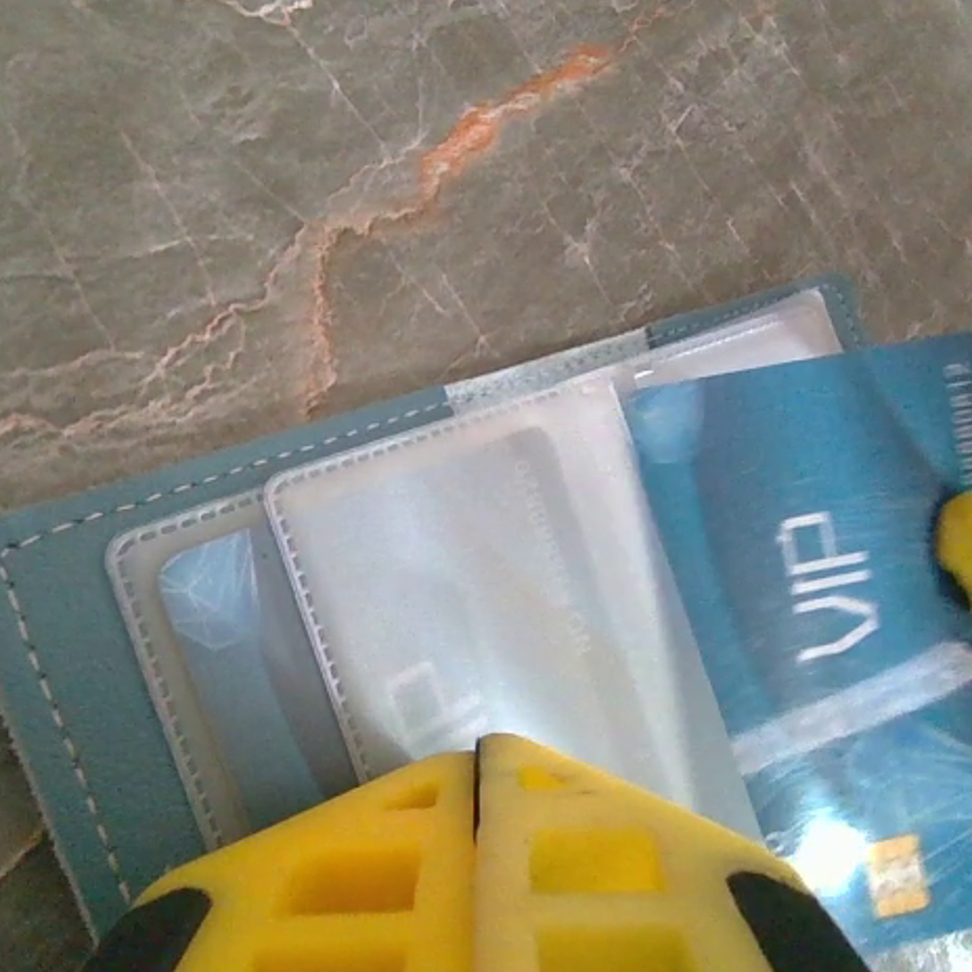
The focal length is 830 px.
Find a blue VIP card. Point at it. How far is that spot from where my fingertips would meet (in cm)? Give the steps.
Where the fingertips would meet: at (490, 784), depth ~ 9.4 cm
Blue VIP card: at (882, 717), depth ~ 11.8 cm
Forward = object depth - fingertip depth = 11.8 - 9.4 = 2.4 cm
Right of the fingertips ~ 5.7 cm
Down from the fingertips ~ 0.0 cm
Distance = sqrt(forward**2 + right**2 + down**2) = sqrt(2.4**2 + 5.7**2 + 0.0**2) = 6.2 cm
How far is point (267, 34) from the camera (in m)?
0.11
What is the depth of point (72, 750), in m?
0.08
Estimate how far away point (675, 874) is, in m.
0.06
